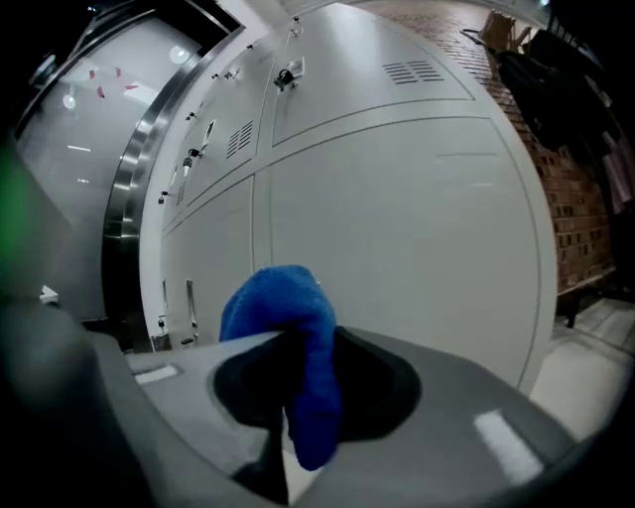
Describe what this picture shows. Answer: A gripper holds a blue cloth in front of pale cabinets with vents and locks, with a brick wall and dark hanging clothes on the right.
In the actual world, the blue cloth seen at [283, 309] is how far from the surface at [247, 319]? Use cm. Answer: It's about 2.5 centimetres.
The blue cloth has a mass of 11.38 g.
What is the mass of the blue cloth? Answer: 11.38 g
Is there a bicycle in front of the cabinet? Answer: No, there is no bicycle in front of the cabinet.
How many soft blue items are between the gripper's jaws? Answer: There is one soft blue item between the jaws.
